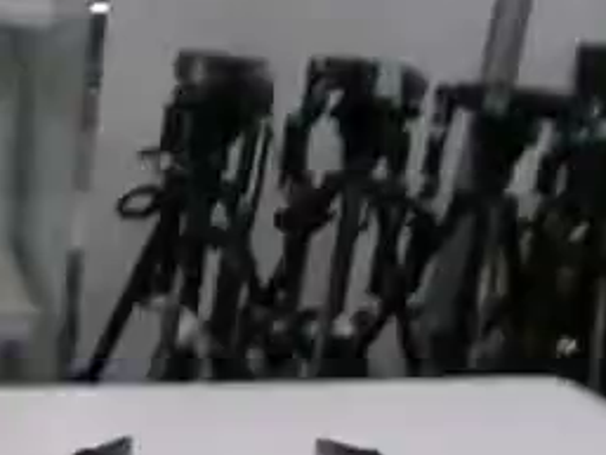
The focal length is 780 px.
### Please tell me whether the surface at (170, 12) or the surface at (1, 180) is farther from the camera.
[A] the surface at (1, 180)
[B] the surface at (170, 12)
B

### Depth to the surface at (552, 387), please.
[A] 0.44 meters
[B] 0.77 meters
B

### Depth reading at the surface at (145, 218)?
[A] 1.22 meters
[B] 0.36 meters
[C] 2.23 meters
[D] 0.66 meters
A

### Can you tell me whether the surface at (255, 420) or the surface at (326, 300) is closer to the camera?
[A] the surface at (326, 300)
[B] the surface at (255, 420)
B

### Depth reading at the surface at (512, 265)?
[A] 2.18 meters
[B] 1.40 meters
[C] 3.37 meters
B

